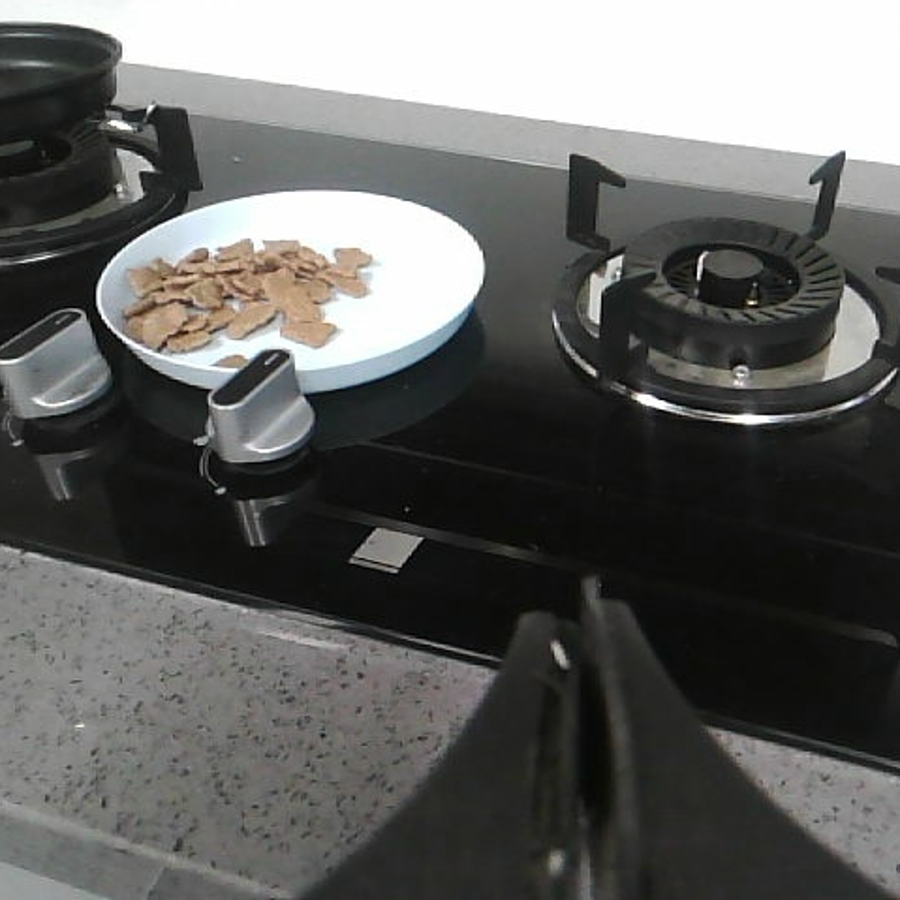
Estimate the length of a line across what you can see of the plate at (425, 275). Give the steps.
Physical size ≈ 18.1 cm
Edges: (98, 283), (474, 297)
Size in the image = √((474 − 98)² + (297 − 283)²) = 376 px
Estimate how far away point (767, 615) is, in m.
0.325
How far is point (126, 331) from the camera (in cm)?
43.7
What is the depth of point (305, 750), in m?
0.284
